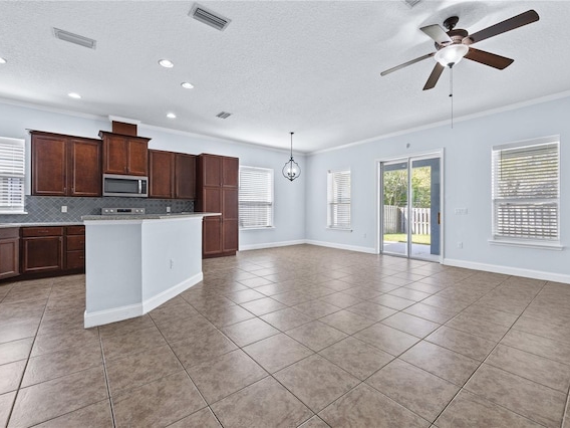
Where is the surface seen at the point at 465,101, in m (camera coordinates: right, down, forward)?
(3.06, -1.89, 4.45)

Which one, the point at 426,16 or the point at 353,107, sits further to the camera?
the point at 353,107

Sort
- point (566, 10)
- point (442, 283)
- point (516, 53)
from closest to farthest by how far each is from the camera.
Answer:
1. point (566, 10)
2. point (516, 53)
3. point (442, 283)

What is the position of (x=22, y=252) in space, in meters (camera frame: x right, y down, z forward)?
(-4.17, 0.62, 4.44)

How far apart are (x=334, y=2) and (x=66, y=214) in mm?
5611

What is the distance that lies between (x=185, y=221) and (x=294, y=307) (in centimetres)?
202

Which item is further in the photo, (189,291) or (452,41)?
(189,291)

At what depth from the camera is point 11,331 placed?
8.70 ft

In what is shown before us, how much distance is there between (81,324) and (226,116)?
4.01m

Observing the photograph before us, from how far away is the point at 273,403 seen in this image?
1.61 meters

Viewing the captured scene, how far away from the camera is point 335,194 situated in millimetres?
8075

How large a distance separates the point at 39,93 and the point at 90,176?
4.69ft

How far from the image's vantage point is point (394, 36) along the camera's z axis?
2.77 metres

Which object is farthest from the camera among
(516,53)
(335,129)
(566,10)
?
(335,129)

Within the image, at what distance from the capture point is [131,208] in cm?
565

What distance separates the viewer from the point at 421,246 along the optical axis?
6.06 metres

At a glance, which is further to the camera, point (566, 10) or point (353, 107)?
point (353, 107)

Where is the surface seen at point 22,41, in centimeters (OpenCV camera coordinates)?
(-283, -186, 302)

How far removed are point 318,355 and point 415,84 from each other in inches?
150

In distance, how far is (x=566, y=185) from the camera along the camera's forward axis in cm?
403

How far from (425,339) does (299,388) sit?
4.30 ft

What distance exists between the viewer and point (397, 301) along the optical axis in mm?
3300

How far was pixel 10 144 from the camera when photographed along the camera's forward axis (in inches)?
186
